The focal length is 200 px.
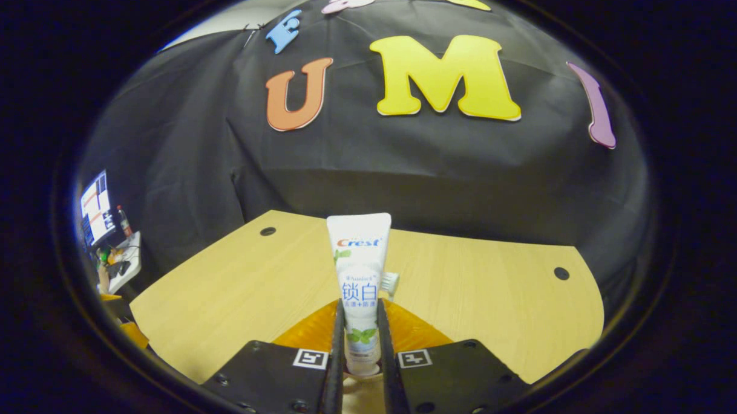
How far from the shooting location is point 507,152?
0.34 m

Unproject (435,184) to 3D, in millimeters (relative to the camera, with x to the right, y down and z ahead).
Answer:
(159, -61, 439)

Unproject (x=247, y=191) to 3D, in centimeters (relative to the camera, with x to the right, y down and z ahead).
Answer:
(-51.5, -8.2, 70.8)

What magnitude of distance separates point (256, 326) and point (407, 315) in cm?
28.1

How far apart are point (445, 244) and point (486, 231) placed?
0.416 ft

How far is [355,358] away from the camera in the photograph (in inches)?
4.07

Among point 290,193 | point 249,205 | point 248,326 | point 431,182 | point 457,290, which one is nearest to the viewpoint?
point 248,326

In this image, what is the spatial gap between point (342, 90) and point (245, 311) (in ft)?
2.02

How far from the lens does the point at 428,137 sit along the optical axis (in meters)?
0.40

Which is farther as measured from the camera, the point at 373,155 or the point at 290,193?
the point at 290,193

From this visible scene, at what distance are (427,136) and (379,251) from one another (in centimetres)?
36.7

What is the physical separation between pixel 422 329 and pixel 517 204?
452mm

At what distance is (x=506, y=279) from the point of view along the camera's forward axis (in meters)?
0.30

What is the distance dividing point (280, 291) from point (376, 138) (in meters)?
0.44

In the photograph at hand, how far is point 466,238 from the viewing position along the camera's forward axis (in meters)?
0.47

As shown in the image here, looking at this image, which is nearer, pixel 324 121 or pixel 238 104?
pixel 324 121

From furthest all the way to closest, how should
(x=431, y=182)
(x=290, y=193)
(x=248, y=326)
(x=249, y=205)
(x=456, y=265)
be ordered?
(x=249, y=205) > (x=290, y=193) > (x=431, y=182) > (x=456, y=265) > (x=248, y=326)

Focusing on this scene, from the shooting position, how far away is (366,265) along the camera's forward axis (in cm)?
12.5

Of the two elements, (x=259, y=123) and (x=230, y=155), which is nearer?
(x=259, y=123)

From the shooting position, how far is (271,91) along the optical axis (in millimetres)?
503

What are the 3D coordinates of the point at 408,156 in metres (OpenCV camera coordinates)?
(0.094, -0.133, 0.433)

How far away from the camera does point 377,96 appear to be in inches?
16.07

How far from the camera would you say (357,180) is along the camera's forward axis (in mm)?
508
